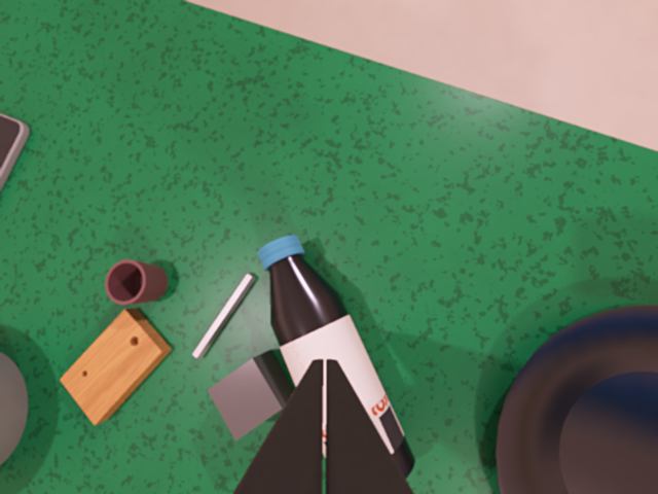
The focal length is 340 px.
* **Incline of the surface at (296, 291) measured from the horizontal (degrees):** 23
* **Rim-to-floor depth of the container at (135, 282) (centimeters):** 2.6
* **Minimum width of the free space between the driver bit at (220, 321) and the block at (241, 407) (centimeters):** 2.6
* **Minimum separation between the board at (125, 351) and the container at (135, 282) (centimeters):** 0.7
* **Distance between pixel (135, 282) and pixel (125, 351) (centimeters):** 5.3
